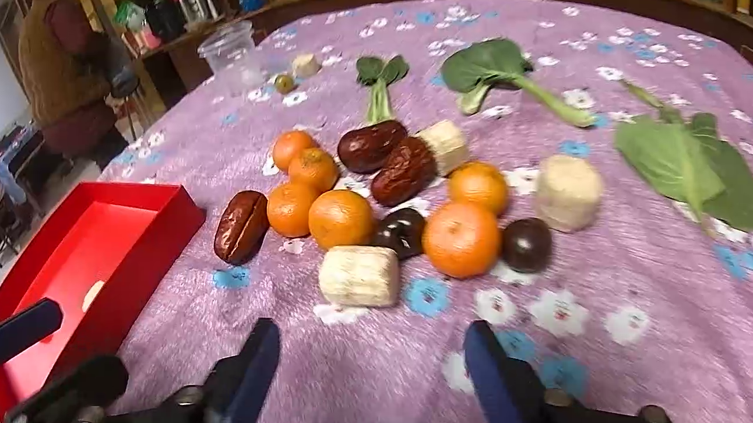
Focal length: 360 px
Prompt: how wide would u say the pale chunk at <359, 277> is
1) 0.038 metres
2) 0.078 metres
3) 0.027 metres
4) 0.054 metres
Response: 1)

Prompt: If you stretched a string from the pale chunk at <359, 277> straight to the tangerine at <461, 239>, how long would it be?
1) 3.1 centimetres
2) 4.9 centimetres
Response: 2)

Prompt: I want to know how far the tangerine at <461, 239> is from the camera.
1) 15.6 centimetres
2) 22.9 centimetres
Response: 1)

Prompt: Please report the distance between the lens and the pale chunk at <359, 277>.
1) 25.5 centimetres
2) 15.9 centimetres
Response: 2)

